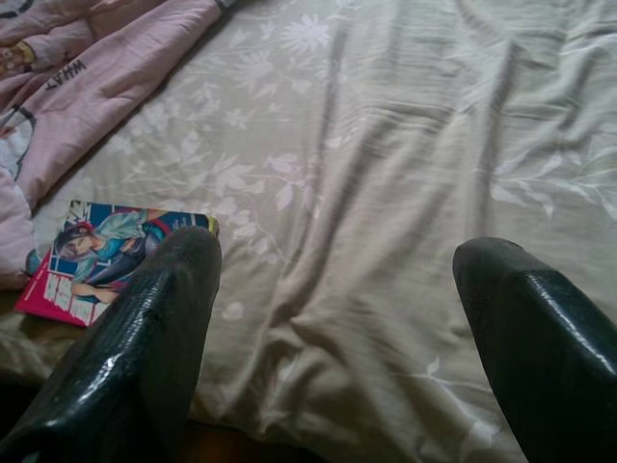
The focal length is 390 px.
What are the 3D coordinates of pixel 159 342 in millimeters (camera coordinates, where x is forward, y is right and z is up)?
(62, -24, -18)

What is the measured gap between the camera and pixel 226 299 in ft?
1.302

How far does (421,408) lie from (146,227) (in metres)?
0.350

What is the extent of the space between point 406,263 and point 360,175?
0.395 ft

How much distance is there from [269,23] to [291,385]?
1.809 feet

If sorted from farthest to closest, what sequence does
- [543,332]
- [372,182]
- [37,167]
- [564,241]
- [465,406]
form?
[37,167]
[372,182]
[564,241]
[465,406]
[543,332]

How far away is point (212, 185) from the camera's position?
0.483 metres

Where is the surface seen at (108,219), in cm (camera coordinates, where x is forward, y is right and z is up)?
(47.2, -24.2, 1.5)

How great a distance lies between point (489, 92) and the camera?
456 millimetres

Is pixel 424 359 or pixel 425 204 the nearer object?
pixel 424 359

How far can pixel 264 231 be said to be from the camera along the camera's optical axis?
1.408 ft

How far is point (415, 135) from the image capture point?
45.5 centimetres

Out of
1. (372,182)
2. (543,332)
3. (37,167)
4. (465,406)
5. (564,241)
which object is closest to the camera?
(543,332)

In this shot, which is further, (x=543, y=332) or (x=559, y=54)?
(x=559, y=54)

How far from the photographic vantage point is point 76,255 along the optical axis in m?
0.457

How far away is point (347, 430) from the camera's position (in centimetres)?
33.9

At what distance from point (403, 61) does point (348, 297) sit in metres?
0.345

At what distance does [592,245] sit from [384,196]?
0.654ft

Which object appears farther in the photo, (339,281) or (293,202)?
(293,202)

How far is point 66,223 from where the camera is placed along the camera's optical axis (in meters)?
0.484

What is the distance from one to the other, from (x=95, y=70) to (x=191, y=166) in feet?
0.869

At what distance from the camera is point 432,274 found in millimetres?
365

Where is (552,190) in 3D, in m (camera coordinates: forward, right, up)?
(0.386, 0.250, 0.042)
